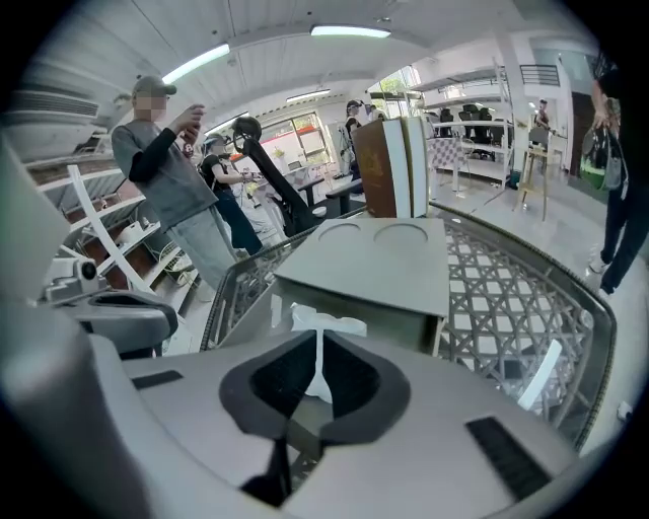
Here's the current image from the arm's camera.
Tell me how far it is between the box seen at (375,269) and point (276,222). (Unit: millimetres) A rough figure will do.

1724

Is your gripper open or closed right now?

My gripper looks closed or nearly closed, with its jaws around a white piece of material.

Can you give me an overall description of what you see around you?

I'm in a bright indoor room with long ceiling lights, shelves and several people standing around. In front of me is a lattice-patterned basket or tray holding a grey-green box-like object and some upright book-like items. A person in a cap and grey top stands on the left, and someone in dark clothes is on the right.

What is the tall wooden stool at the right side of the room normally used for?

Sitting on

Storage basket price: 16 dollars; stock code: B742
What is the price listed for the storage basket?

The listed price of the storage basket is 16 dollars.

